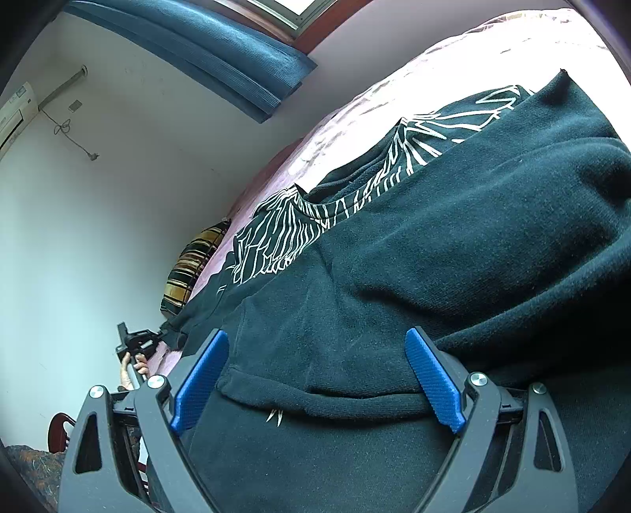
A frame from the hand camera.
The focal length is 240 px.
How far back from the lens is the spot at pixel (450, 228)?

4.2 inches

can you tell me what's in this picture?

a dark green garment with white line patterns around the neck is spread out on a bed with pale pink bedding, with blue-padded gripper jaws in front and a hand holding another black device off to the left.

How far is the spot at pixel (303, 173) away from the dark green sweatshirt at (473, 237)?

16.2 inches

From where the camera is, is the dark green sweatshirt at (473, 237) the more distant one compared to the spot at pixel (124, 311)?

no

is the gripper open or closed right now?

it's open, with a wide gap between the two jaws.

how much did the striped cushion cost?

i can't tell its price from the photo.

